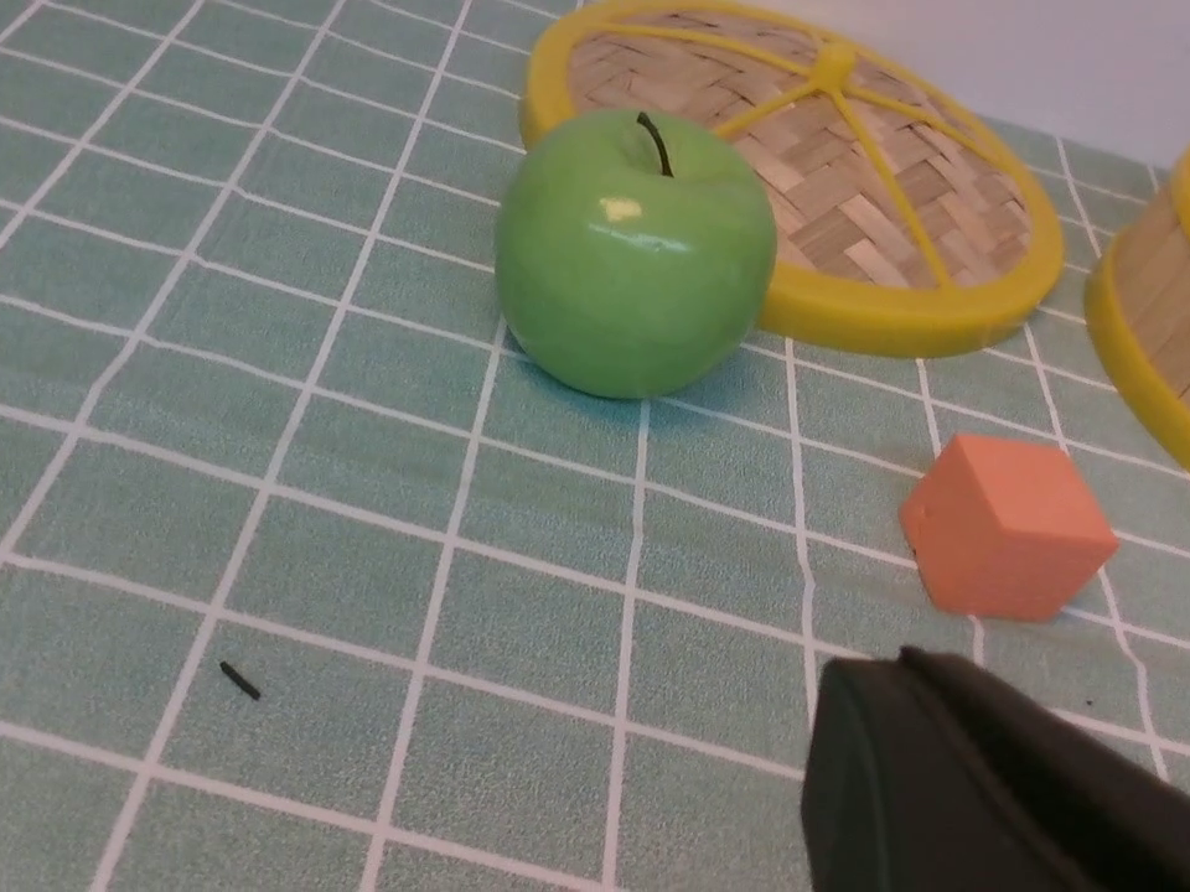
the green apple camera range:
29cm.
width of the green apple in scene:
8cm.
